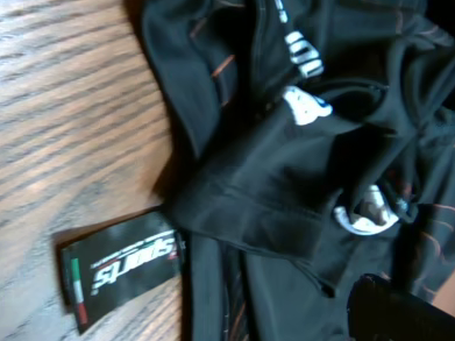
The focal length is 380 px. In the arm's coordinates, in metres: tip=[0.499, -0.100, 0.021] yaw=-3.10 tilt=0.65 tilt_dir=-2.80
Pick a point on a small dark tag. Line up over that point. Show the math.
Small dark tag: at (119, 262)
Going straight down, the gripper lands at: (115, 241)
Gap right in the image ≈ 0.001 m
Gap up in the image ≈ -0.008 m
Image right, in the arm's axes = (cos(yaw), sin(yaw)) = (cos(-3.10), sin(-3.10)) = (-0.999, -0.042)
Image up, in the arm's axes = (-sin(yaw), cos(yaw)) = (0.042, -0.999)
Move = gap right × image right + gap up × image up = 0.001 × (-0.999, -0.042) + (-0.008) × (0.042, -0.999) = (-0.001, 0.008) m
Goal = tip + move = (0.499, -0.100) + (-0.001, 0.008) = (0.498, -0.092) m
Distance to move = √((-0.001)² + 0.008²) = 0.008 m
Lined up to begin with (within 0.02 m)? 0.008 < 0.02, so yes
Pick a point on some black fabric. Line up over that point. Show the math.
Black fabric: at (429, 84)
Going straight down, the gripper lands at: (115, 241)
Gap right in the image ≈ 0.122 m
Gap up in the image ≈ 0.045 m
Image right, in the arm's axes = (cos(yaw), sin(yaw)) = (cos(-3.10), sin(-3.10)) = (-0.999, -0.042)
Image up, in the arm's axes = (-sin(yaw), cos(yaw)) = (0.042, -0.999)
Move = gap right × image right + gap up × image up = 0.122 × (-0.999, -0.042) + 0.045 × (0.042, -0.999) = (-0.120, -0.050) m
Goal = tip + move = (0.499, -0.100) + (-0.120, -0.050) = (0.379, -0.150) m
Distance to move = √((-0.120)² + (-0.050)²) = 0.130 m
Lined up to begin with (within 0.02 m)? 0.130 ≥ 0.02, so no
